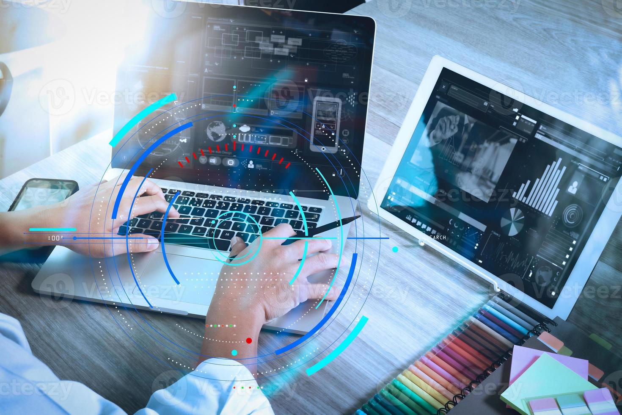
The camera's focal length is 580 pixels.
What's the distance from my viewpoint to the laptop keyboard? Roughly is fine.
0.70 m.
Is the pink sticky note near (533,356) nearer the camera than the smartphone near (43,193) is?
Yep.
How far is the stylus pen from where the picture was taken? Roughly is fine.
0.70 m.
